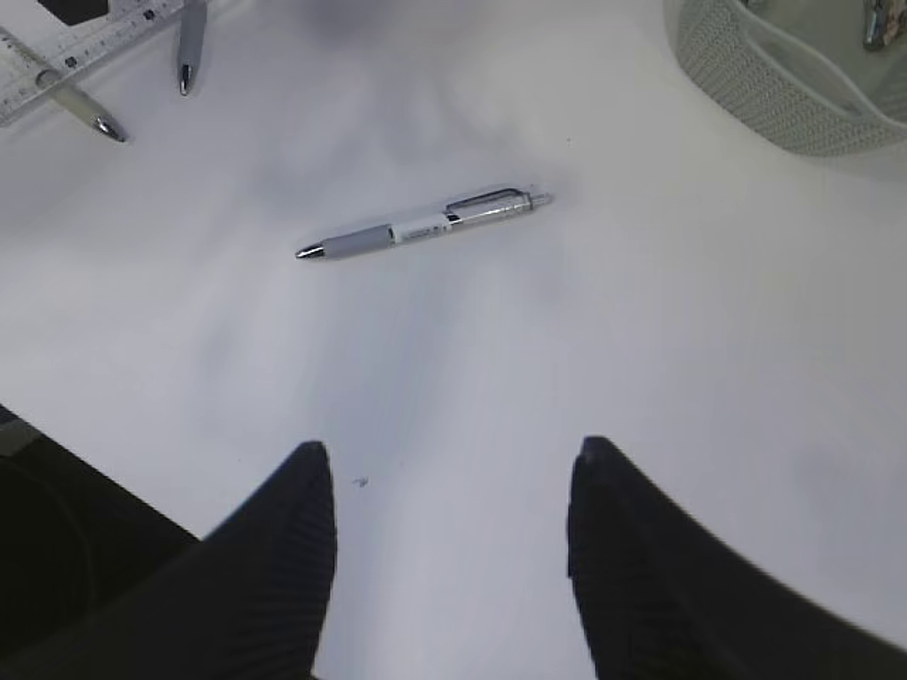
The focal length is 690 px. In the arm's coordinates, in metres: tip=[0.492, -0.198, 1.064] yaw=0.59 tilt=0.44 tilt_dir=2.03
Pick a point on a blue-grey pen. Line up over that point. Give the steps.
Blue-grey pen: pixel (187, 71)
Where the gripper would land: (410, 361)
Offset right in the picture: about -0.124 m
Offset up in the picture: about 0.164 m
Picture right, in the arm's axes = (cos(yaw), sin(yaw)) = (cos(0.59), sin(0.59)) = (0.831, 0.556)
Picture up, in the arm's axes = (-sin(yaw), cos(yaw)) = (-0.556, 0.831)
Move = offset right * picture right + offset up * picture up = -0.124 * (0.831, 0.556) + 0.164 * (-0.556, 0.831) = (-0.194, 0.067) m
New position = tip + move = (0.492, -0.198) + (-0.194, 0.067) = (0.298, -0.131) m
Length of the move = sqrt((-0.194)^2 + 0.067^2) = 0.205 m
Lined up already (within 0.02 m)? 0.205 >= 0.02, so no
